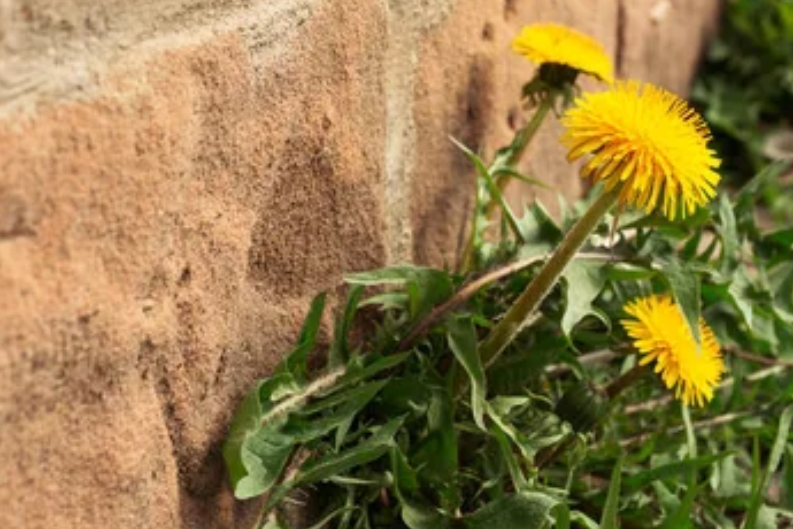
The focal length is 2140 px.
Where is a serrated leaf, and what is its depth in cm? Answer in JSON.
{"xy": [470, 362], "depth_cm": 50.8}
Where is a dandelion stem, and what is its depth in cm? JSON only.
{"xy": [543, 279], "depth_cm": 50.8}
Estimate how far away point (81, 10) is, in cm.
42.2
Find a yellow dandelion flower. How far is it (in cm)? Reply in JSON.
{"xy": [644, 148], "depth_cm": 49.2}
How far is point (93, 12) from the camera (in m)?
0.425
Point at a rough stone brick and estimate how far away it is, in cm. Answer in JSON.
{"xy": [490, 65], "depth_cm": 58.4}
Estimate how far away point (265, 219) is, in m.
0.485
